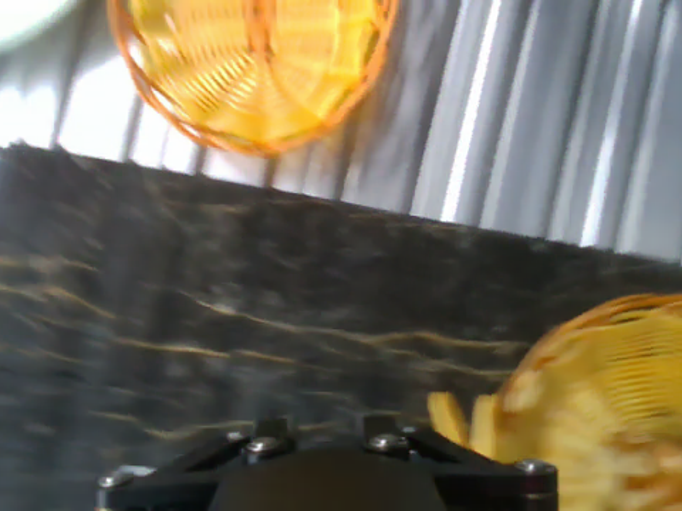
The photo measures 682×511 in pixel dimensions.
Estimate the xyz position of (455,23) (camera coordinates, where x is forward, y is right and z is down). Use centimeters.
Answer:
(36.8, 6.6, -13.3)

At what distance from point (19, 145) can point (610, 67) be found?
33.5cm

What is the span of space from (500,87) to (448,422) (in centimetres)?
19.0

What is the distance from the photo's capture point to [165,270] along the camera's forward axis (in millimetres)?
352

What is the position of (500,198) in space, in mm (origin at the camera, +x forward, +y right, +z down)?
(363, 90, -33)

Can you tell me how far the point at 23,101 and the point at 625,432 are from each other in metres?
0.37

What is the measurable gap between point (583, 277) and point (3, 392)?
0.32m

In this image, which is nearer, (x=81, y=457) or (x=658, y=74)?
(x=81, y=457)

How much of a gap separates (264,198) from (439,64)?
126mm

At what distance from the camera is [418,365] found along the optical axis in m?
0.35

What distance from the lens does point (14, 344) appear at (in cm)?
34.7

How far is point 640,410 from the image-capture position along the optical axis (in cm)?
34.6

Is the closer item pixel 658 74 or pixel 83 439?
pixel 83 439

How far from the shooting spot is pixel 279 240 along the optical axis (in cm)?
35.5

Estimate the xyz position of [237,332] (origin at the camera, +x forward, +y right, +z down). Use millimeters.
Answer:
(352, -57, 43)

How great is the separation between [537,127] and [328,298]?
154mm

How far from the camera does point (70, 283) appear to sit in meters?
0.35

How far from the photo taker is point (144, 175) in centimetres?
35.3

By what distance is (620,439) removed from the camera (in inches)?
13.61

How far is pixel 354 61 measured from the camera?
33.3cm
